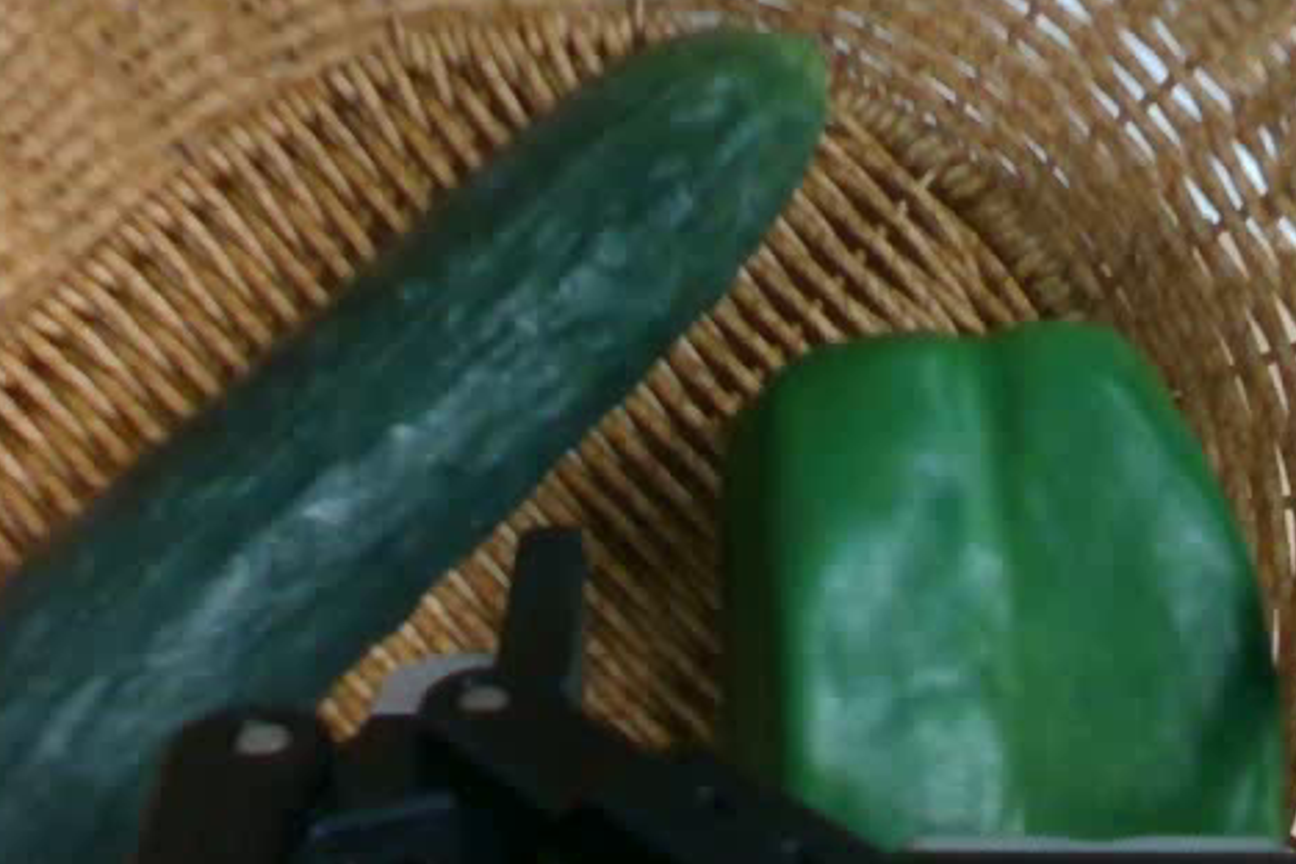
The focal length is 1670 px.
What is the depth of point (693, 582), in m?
0.25
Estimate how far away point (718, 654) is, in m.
0.25
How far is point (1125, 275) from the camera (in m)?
0.26
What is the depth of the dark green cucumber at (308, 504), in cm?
21.0
